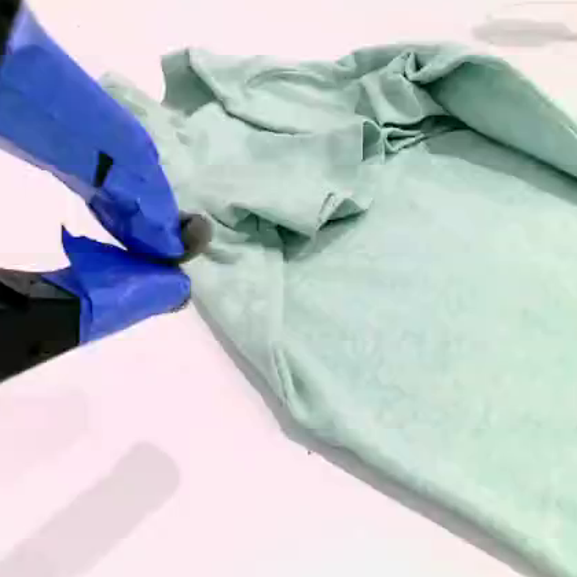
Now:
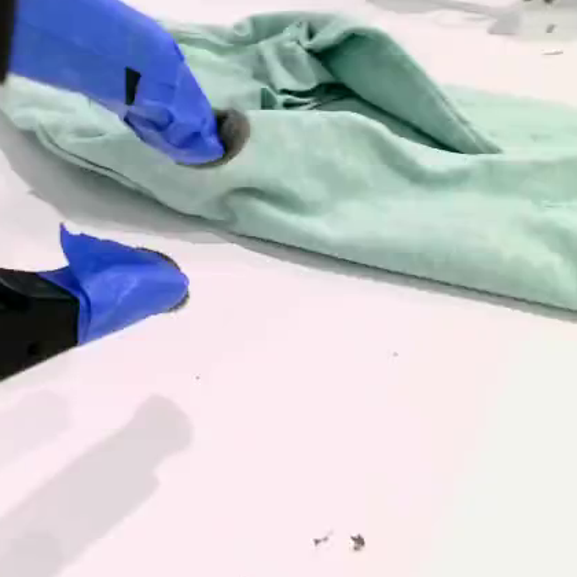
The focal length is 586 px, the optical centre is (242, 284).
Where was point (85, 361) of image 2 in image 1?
[187, 417]
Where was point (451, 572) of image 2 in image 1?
out of view
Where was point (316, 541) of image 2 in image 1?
out of view
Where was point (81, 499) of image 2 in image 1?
out of view
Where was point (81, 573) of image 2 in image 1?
out of view
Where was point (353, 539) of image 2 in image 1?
out of view
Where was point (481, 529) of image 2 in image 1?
out of view
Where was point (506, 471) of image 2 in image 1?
out of view
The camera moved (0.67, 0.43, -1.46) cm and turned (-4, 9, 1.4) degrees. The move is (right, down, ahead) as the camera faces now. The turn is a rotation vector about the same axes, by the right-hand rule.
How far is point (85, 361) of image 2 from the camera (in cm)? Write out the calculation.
In image 1: (187, 417)
Lens distortion: too large to triangulate
Estimated depth: about 17.1 cm
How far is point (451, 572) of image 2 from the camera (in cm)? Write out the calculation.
In image 1: out of view, so can't triangulate
Estimated depth: about 12.2 cm
